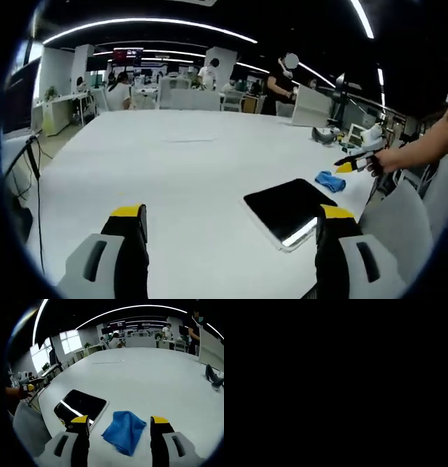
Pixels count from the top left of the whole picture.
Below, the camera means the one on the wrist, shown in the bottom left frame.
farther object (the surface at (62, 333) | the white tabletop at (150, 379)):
the surface at (62, 333)
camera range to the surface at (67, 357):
12.6 feet
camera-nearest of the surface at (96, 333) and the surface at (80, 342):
the surface at (80, 342)
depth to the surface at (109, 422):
0.6 feet
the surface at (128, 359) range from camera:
1.8 feet
